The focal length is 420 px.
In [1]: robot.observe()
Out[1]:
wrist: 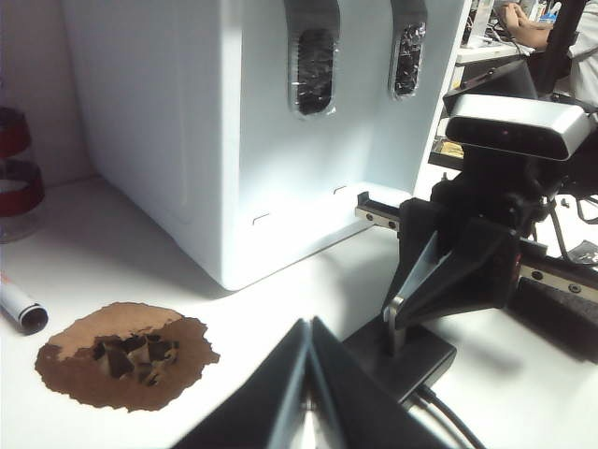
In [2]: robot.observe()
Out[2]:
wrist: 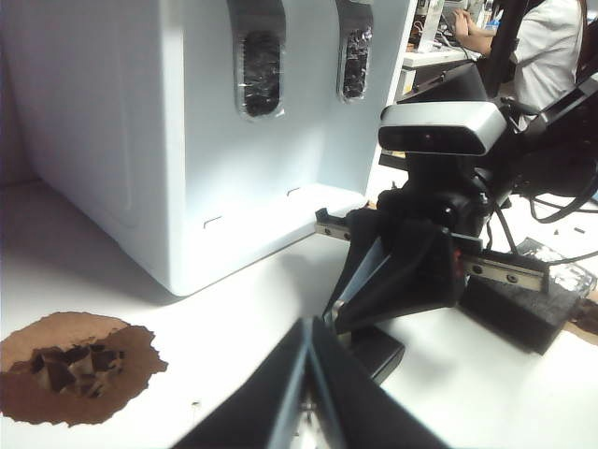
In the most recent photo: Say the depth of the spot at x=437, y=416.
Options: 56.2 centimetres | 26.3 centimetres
26.3 centimetres
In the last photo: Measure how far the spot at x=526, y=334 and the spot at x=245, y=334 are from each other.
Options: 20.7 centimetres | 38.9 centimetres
20.7 centimetres
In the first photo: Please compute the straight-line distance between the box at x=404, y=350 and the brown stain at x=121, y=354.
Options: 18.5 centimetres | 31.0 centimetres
18.5 centimetres
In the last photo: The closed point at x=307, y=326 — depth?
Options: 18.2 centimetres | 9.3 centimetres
9.3 centimetres
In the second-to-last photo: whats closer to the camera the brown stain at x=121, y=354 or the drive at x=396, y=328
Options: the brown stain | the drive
the drive
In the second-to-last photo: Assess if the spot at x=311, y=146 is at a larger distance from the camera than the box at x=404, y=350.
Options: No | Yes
Yes
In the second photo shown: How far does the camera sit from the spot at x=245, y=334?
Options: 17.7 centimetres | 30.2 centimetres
30.2 centimetres
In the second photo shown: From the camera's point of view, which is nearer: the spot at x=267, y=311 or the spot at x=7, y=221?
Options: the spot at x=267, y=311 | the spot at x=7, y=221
the spot at x=267, y=311
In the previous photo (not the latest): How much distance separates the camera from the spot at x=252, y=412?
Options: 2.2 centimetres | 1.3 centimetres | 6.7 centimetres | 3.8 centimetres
6.7 centimetres
